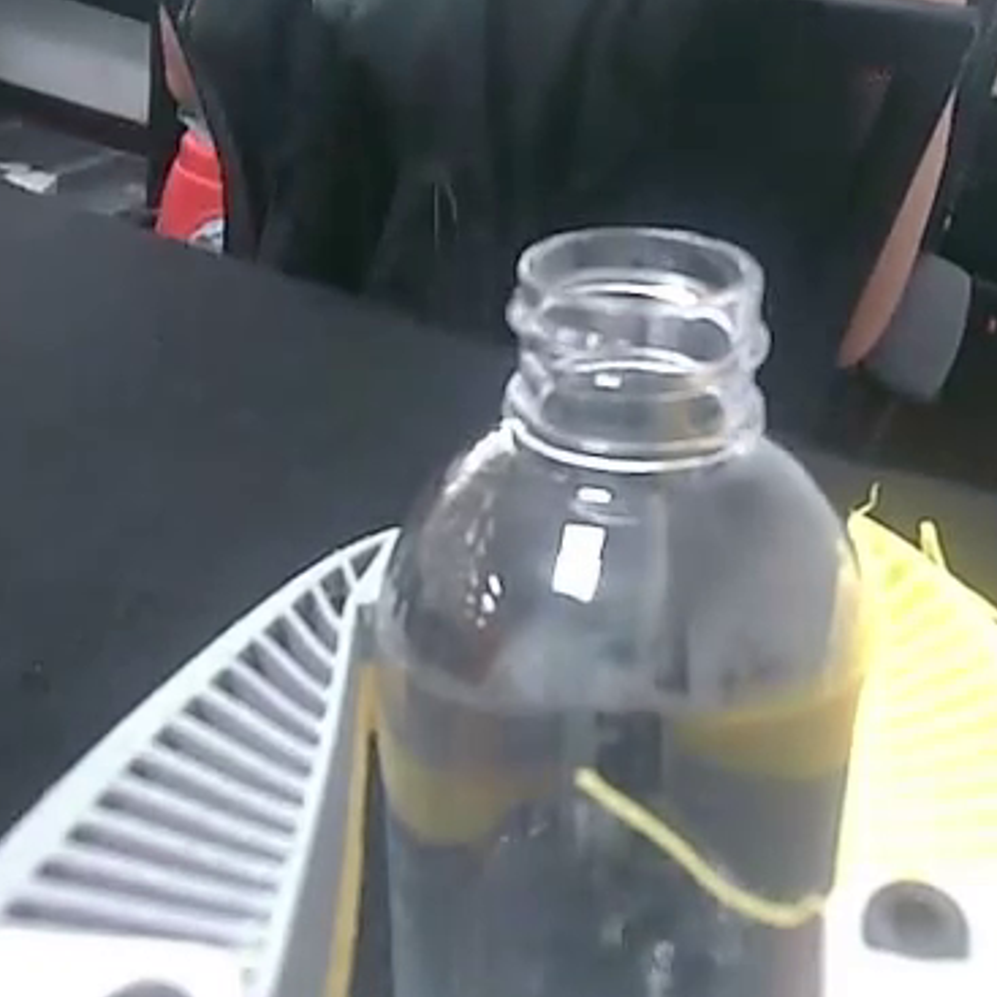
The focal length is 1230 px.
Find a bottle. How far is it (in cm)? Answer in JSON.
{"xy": [620, 637], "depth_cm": 9.4}
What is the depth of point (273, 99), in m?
0.639
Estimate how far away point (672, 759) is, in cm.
9.4
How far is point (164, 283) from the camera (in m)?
0.483
